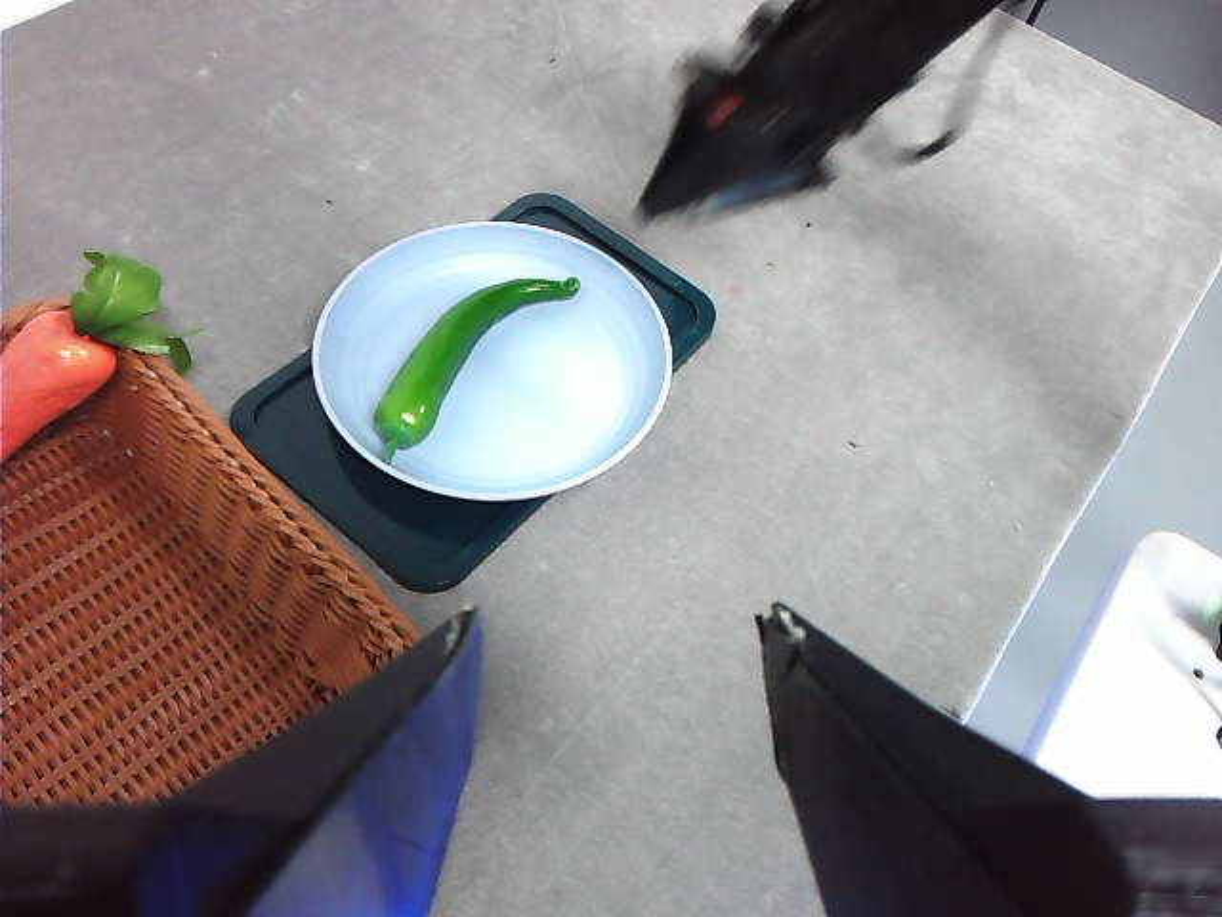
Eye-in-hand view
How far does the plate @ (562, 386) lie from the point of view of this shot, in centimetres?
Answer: Around 51.4 centimetres.
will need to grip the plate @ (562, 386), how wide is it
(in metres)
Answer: Around 0.202 metres.
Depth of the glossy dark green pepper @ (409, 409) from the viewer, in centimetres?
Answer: Around 46.4 centimetres.
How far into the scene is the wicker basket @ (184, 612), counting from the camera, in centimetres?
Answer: Around 40.9 centimetres.
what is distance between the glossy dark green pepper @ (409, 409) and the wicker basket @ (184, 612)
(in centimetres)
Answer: Around 14.5 centimetres.
